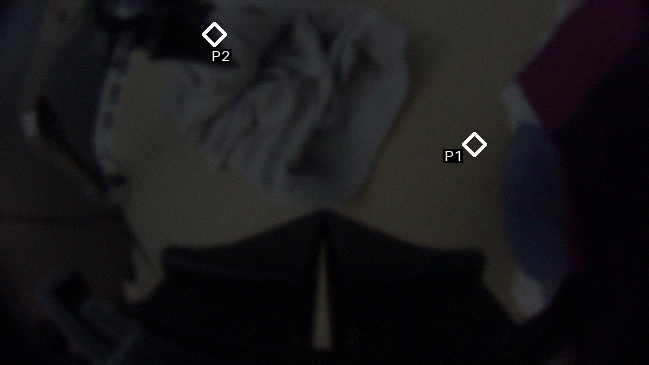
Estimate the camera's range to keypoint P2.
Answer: 16.0 centimetres.
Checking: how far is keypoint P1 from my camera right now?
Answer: 16.6 centimetres.
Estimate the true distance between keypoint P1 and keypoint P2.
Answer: 23.6 centimetres.
